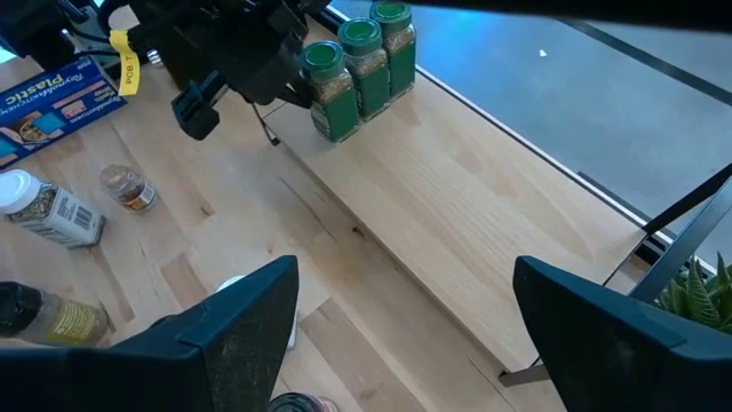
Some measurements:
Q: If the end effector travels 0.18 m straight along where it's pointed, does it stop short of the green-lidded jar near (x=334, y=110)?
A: yes
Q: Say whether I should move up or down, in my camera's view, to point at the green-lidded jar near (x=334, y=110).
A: up
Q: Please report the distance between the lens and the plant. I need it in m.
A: 0.289 m
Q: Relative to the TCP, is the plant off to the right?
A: yes
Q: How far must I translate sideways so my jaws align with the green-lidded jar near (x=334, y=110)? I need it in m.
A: left 0.053 m
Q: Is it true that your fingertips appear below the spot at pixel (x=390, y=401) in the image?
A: no
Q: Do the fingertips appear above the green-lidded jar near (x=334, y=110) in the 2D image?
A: no
